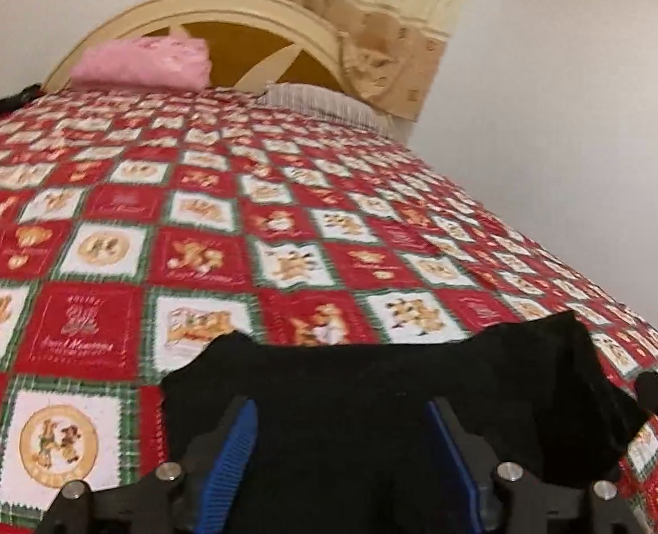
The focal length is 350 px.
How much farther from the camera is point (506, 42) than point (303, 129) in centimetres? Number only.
65.6
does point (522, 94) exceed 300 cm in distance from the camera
No
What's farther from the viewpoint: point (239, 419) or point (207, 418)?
point (207, 418)
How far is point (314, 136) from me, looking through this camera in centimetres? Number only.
95.1
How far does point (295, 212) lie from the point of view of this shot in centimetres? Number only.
44.9
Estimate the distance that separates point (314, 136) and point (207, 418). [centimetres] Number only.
92.1
